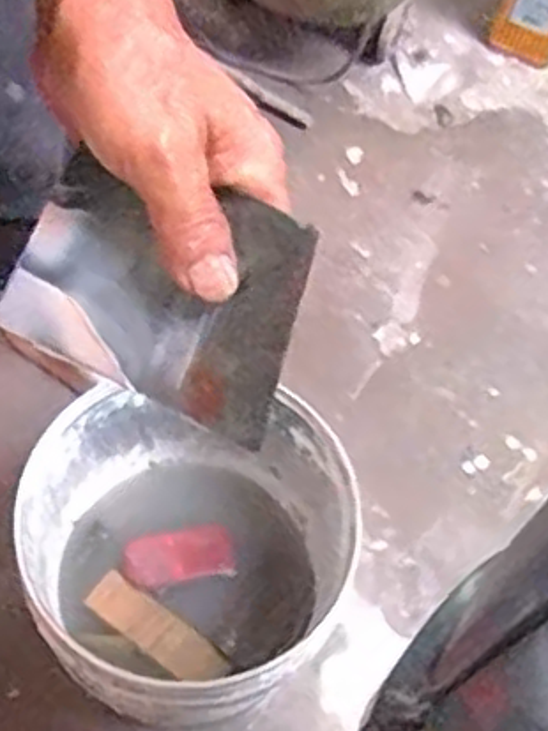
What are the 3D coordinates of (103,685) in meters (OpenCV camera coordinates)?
(-0.143, 0.270, 0.835)

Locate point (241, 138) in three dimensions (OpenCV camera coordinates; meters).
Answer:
(-0.012, -0.082, 0.362)

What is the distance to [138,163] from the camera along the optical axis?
13.66 inches

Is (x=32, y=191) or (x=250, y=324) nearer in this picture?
(x=250, y=324)

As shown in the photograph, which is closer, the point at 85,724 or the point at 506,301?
the point at 85,724

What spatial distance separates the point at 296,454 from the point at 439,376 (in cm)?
41.4

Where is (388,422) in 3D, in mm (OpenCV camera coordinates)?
(140, 71, 1252)

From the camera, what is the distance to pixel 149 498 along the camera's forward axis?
3.500 ft

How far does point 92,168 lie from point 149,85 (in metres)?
0.054

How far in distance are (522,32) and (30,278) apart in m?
1.323

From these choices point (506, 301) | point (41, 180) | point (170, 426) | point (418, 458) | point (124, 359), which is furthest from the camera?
point (506, 301)

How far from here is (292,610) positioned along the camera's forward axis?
100.9cm

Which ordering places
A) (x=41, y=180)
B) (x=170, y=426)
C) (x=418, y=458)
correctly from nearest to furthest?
(x=41, y=180) → (x=170, y=426) → (x=418, y=458)

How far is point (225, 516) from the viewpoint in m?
1.068

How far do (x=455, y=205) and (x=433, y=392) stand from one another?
12.43 inches

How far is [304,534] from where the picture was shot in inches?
40.82

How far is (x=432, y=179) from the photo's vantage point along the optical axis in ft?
4.843

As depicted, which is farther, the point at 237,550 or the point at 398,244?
the point at 398,244

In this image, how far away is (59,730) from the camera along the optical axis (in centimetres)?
109.7

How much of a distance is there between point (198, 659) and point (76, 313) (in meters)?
0.649

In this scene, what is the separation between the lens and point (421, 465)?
1.225m

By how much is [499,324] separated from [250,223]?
3.438ft

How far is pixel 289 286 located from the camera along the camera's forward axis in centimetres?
37.7
